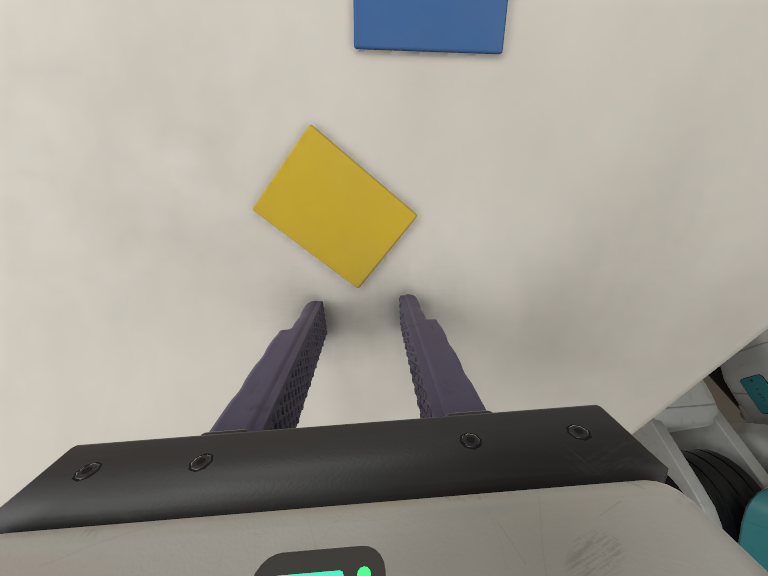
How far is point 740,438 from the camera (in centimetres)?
46.2

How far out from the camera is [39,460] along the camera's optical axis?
9.05 inches

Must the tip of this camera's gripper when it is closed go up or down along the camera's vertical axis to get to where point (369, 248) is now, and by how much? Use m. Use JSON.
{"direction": "up", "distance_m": 0.043}

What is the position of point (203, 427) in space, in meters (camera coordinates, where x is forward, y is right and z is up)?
(0.227, -0.133, -0.103)

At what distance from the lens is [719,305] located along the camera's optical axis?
0.707 feet

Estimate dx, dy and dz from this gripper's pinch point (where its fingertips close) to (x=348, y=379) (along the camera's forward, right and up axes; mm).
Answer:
(14, -11, -48)

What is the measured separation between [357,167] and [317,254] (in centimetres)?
5.7

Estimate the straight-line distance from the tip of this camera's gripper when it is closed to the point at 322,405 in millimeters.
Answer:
77

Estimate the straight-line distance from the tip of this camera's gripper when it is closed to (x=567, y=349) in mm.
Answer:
149

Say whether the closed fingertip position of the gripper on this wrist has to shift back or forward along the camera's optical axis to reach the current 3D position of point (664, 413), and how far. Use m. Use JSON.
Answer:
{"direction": "forward", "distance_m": 0.274}

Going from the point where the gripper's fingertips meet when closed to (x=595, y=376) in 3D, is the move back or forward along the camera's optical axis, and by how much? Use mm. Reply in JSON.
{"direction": "forward", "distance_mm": 21}

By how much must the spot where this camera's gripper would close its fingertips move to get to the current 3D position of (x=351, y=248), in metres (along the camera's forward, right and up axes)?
(-0.016, -0.006, 0.042)

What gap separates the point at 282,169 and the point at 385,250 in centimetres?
7.6

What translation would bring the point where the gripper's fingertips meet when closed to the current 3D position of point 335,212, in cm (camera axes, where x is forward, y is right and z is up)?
(-2.2, -1.5, 6.3)

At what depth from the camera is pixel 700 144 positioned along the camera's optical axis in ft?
0.607

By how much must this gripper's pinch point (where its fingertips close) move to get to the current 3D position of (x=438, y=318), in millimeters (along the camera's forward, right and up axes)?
(3, 52, -3)

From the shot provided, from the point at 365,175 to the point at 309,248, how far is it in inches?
2.18

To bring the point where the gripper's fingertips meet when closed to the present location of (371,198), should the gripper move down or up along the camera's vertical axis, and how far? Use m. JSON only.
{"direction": "up", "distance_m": 0.071}

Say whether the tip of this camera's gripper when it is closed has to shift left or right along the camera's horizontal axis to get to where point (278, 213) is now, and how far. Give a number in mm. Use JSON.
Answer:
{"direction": "left", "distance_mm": 49}

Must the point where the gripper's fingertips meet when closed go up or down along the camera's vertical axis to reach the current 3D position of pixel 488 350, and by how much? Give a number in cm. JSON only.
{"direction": "down", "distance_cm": 2.7}
